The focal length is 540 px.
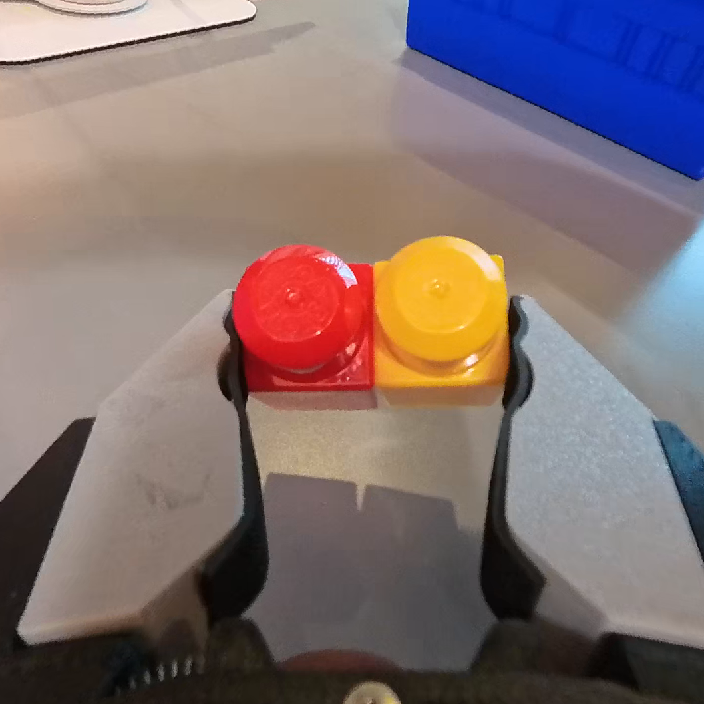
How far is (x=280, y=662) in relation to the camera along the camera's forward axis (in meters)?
0.156

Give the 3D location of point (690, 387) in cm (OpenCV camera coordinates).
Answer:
(15.6, 1.6, 23.6)

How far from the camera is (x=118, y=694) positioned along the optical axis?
0.190 ft

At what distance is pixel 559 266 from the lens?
0.283 metres

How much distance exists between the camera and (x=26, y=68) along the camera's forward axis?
361 mm

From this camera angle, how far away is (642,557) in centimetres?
6.7

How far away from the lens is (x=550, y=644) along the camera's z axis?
0.223 ft

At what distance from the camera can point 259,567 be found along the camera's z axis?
0.079m

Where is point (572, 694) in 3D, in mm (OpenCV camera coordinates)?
(21, 33, 51)

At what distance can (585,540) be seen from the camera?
0.227 ft

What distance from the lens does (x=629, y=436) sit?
85 millimetres

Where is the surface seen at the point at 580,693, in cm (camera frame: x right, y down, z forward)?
(2.2, 3.3, 5.1)
